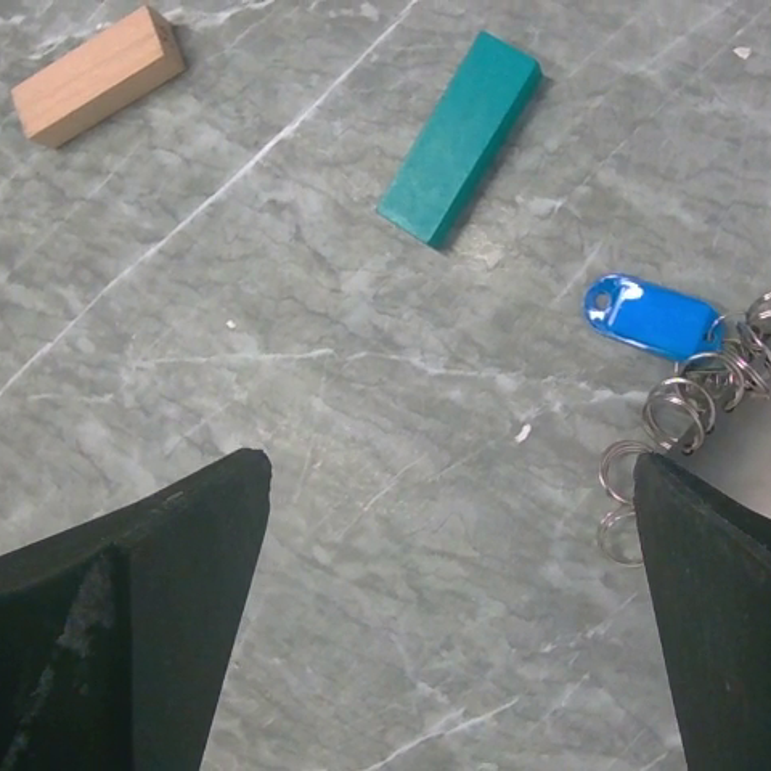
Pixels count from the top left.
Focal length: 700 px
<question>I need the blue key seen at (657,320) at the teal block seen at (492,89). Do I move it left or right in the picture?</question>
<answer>left</answer>
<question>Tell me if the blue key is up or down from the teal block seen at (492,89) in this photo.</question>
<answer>down</answer>
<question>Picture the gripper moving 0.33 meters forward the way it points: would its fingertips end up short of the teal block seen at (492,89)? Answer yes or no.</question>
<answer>no</answer>
